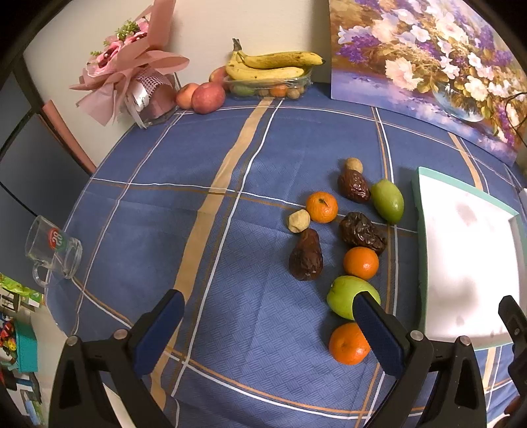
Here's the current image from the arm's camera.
### Estimate the long wrinkled brown fruit at (306,262)'s real width, not how big it looks in the image. (Unit: centimeters) Tell me briefly.
2.9 cm wide.

### Depth estimate for the small yellow-brown fruit at (299,220), please. (Unit: centimeters) Tell me briefly.
About 20.6 cm.

### what is distance of the green fruit at (346,287) to the camera
(Unit: centimeters) Tell me briefly.
The depth is 15.8 cm.

### distance camera the long wrinkled brown fruit at (306,262)
(Unit: centimeters) Tell me briefly.
Estimated at 17.6 cm.

